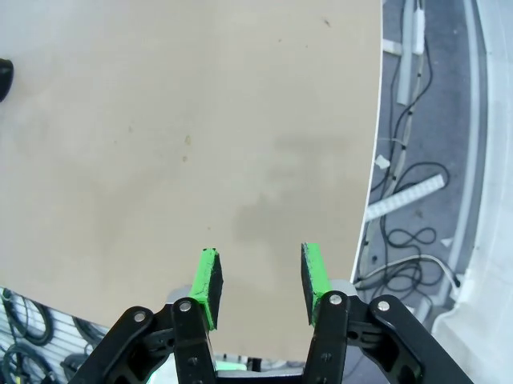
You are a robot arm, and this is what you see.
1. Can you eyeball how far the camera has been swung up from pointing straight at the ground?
Around 7 degrees.
